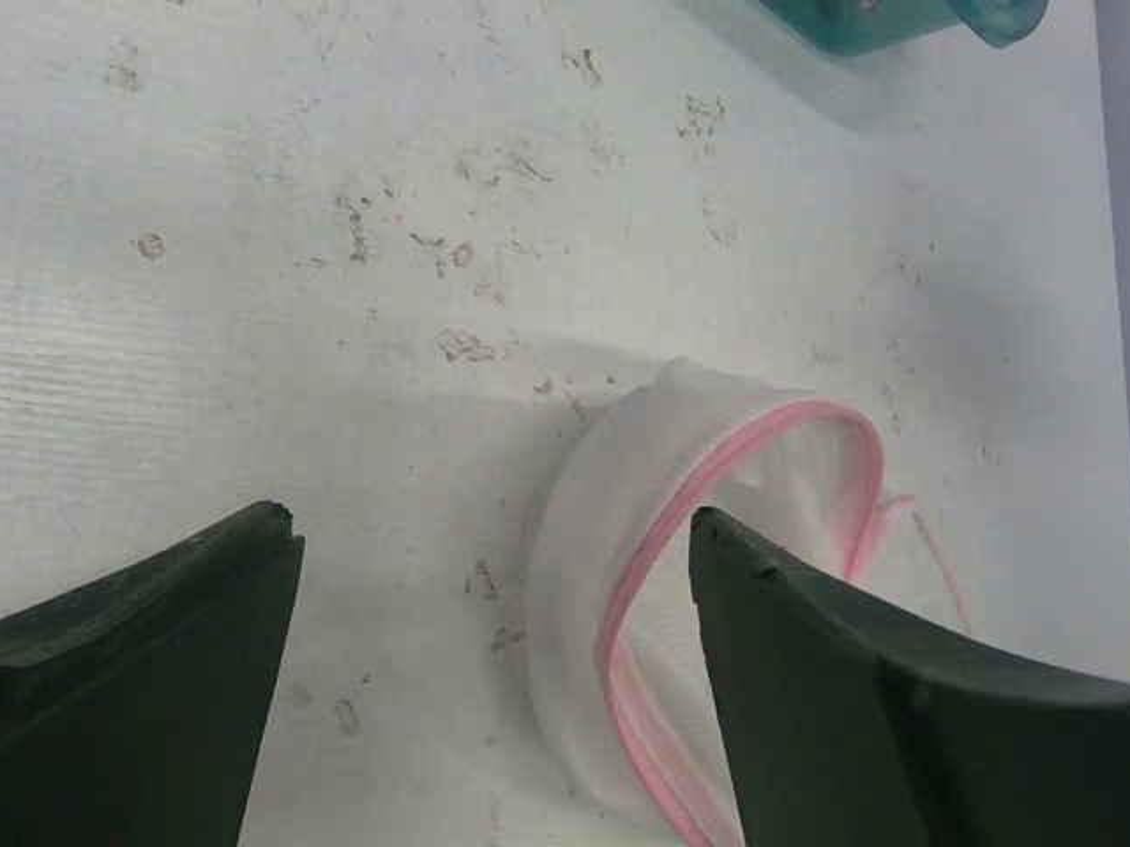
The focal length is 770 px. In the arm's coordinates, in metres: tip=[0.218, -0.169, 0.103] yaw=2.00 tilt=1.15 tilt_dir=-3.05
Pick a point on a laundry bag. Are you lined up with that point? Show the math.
Laundry bag: at (647, 733)
Going straight down, the gripper lands at: (310, 529)
Error right in the image: about 0.074 m
Error up in the image: about -0.055 m
Image right, in the arm's axes = (cos(yaw), sin(yaw)) = (cos(2.00), sin(2.00)) = (-0.416, 0.909)
Image up, in the arm's axes = (-sin(yaw), cos(yaw)) = (-0.909, -0.416)
Move = error right * image right + error up * image up = 0.074 * (-0.416, 0.909) + (-0.055) * (-0.909, -0.416) = (0.019, 0.090) m
Goal = tip + move = (0.218, -0.169) + (0.019, 0.090) = (0.237, -0.079) m
Length of the move = sqrt(0.019^2 + 0.090^2) = 0.092 m
Lined up (within 0.02 m)? 0.092 >= 0.02, so no
